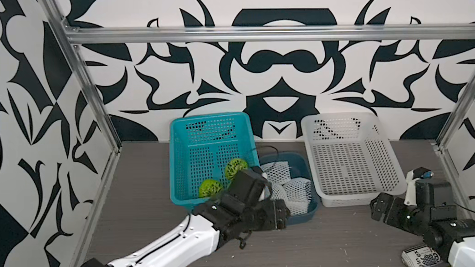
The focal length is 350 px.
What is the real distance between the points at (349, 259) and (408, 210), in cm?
27.3
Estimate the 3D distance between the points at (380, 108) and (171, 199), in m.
0.76
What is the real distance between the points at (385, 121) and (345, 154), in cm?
17.4
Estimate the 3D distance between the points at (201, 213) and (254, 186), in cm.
11.6
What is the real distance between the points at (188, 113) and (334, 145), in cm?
51.8
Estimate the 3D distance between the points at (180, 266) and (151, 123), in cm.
77.0
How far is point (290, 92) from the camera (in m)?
1.12
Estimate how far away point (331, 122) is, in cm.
119.1
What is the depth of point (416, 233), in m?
0.71
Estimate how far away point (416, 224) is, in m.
0.70
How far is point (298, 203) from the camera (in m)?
1.01
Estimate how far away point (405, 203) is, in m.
0.77
